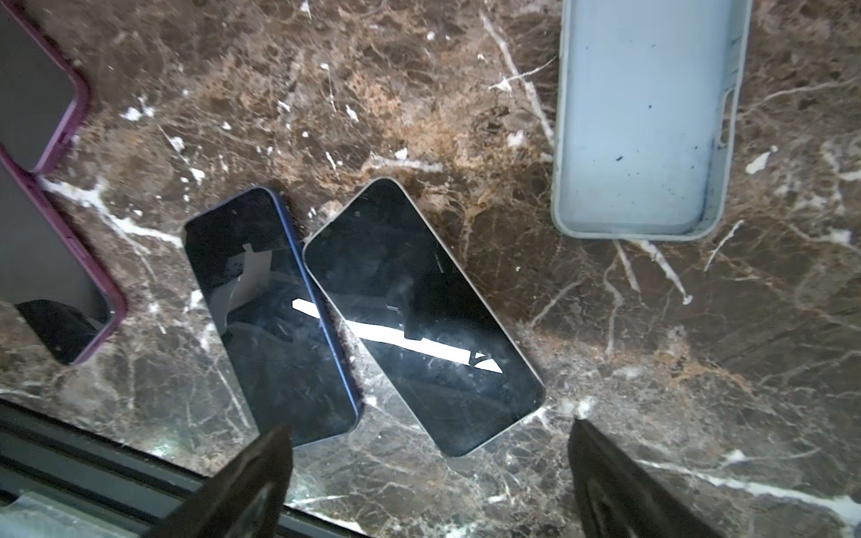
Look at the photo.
true length of the phone at [243, 245]: 14.5 centimetres
estimated depth of the phone at [243, 245]: 17.7 centimetres
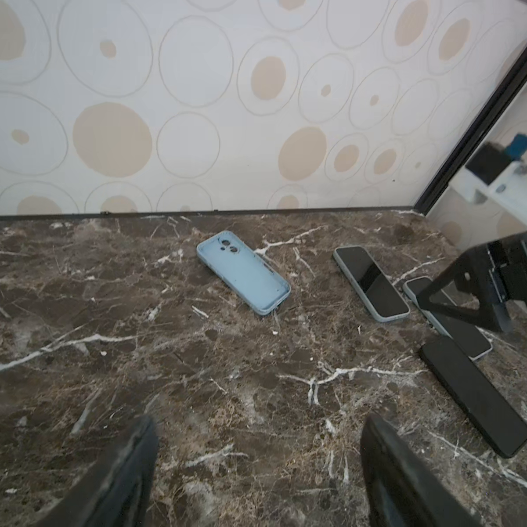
true length of the blue phone case at [224, 253]: 15.1 centimetres
estimated depth of the dark slab at [19, 333]: 31.4 centimetres
